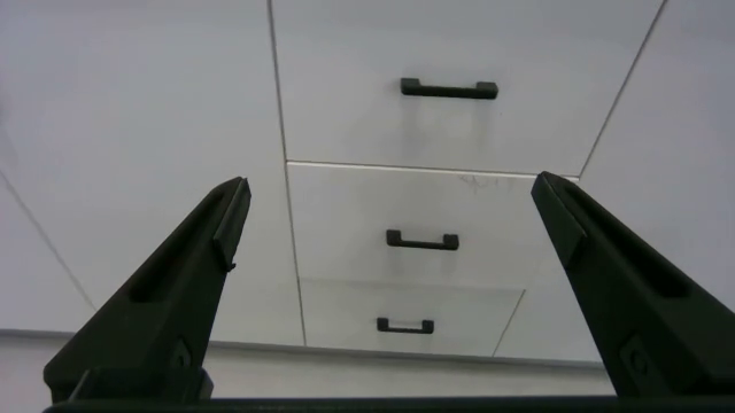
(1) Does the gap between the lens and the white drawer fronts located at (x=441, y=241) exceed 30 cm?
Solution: yep
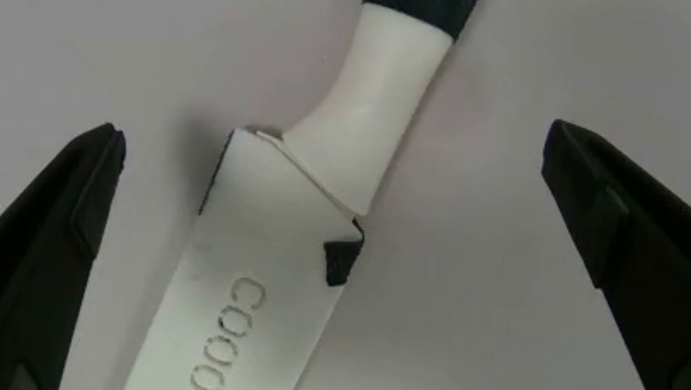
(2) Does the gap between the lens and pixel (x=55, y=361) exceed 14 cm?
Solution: nope
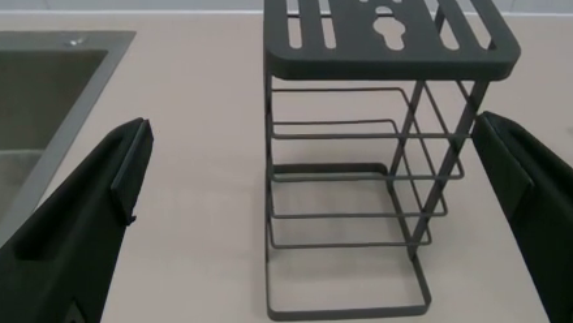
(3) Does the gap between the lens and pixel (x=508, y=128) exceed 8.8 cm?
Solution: yep
